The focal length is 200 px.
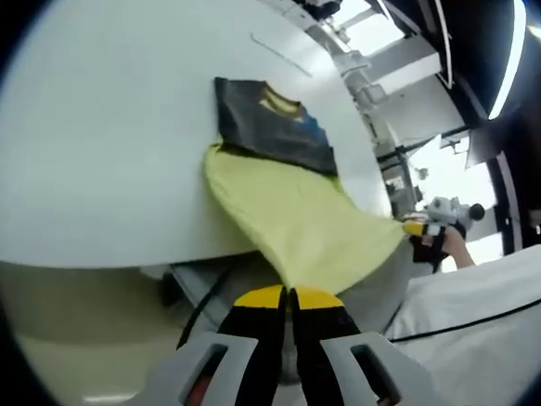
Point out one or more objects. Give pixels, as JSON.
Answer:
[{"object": "white table", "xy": [102, 152]}]

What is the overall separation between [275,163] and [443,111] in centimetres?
538.6

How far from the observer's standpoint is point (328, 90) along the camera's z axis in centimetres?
70.7

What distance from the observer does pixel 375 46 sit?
11.842 ft

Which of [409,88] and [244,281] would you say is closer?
[244,281]

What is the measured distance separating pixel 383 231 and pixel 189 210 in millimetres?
340

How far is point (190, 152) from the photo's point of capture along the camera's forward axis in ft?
0.779

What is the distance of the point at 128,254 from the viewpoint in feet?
0.512

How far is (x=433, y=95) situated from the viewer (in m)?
3.087

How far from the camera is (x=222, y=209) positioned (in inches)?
9.75

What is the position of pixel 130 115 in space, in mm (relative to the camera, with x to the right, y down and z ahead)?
(-181, -109, 185)

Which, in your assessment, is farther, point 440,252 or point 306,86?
point 306,86

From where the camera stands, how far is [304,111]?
18.24 inches

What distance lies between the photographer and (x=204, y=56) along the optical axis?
0.293 metres

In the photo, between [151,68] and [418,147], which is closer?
[151,68]

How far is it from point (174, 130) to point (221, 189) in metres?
0.103

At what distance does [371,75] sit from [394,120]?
4.609ft

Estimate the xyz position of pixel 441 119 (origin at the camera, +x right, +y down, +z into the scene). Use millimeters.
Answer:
(4067, -2057, 3078)
